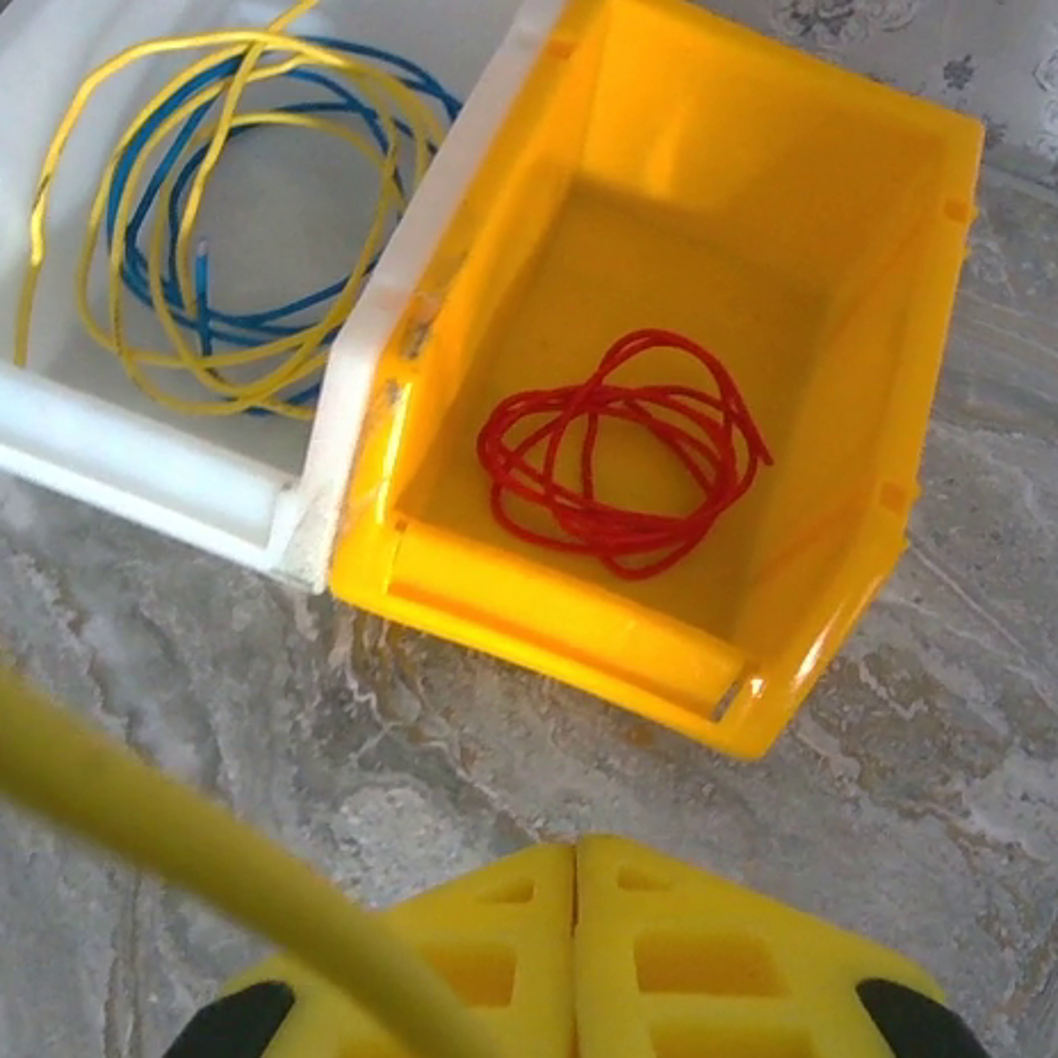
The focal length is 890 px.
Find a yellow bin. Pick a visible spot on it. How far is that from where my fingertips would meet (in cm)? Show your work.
Where the fingertips would meet: at (574, 885), depth ≈ 9.3 cm
Yellow bin: at (685, 176), depth ≈ 28.7 cm
Forward = object depth - fingertip depth = 28.7 - 9.3 = 19.4 cm
Right of the fingertips ≈ 3.8 cm
Down from the fingertips ≈ -15.6 cm
Distance = sqrt(forward^2 + right^2 + down^2) = sqrt(19.4^2 + 3.8^2 + (-15.6)^2) = 25.2 cm
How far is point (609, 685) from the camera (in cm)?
22.5
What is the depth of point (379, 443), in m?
0.202
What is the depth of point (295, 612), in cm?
25.3
